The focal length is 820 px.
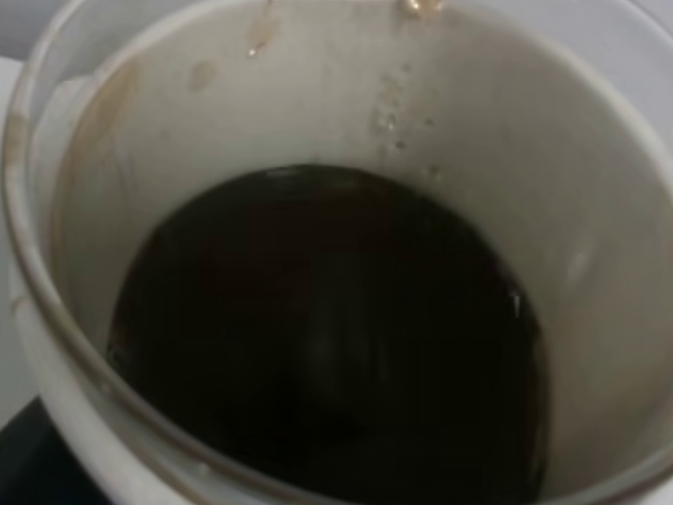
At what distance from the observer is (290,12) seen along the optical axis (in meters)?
0.128

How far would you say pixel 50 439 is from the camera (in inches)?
3.66

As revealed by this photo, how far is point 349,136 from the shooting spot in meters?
0.148

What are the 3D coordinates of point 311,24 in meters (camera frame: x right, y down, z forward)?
(-0.004, -0.036, 0.130)

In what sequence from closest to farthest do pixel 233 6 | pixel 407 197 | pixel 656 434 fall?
pixel 656 434 → pixel 233 6 → pixel 407 197

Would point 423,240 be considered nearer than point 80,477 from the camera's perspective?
No

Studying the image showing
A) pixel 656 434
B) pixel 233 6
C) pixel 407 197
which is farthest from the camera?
pixel 407 197

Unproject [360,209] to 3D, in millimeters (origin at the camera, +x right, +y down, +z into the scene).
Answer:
(4, -8, 153)

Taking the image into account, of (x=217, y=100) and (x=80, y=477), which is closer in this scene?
(x=80, y=477)

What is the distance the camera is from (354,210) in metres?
0.153

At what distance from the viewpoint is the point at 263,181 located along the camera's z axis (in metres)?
0.150

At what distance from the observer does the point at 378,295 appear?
150mm

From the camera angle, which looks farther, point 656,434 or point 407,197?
point 407,197

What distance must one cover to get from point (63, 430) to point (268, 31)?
6.8 centimetres

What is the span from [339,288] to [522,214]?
0.035 m

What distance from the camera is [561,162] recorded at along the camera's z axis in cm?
13.6

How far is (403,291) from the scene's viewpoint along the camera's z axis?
5.92 inches

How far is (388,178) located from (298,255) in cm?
2.2

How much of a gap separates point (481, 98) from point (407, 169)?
0.020 metres

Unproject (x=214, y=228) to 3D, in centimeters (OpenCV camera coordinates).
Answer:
(-2.2, -0.4, 14.5)

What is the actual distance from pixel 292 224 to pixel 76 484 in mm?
66

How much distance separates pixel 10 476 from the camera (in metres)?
0.085
